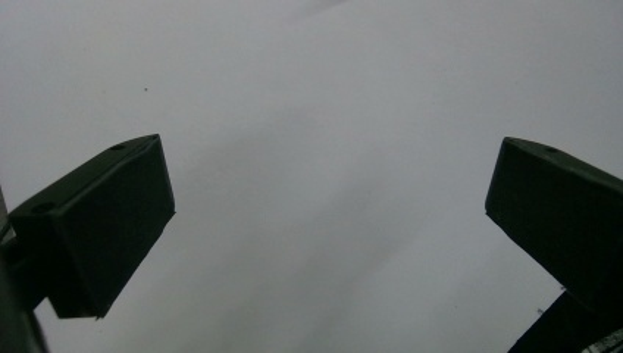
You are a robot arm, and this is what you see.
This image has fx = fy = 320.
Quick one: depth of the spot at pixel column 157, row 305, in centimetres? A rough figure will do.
I'd estimate 15 centimetres.

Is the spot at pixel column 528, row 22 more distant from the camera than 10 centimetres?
Yes.

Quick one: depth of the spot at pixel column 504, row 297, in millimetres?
The spot at pixel column 504, row 297 sits about 163 millimetres away.

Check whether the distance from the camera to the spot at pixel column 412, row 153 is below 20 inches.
Yes.

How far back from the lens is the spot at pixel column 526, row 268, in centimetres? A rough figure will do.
Somewhere near 17 centimetres.

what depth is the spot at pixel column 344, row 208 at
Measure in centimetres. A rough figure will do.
It's 18 centimetres away.

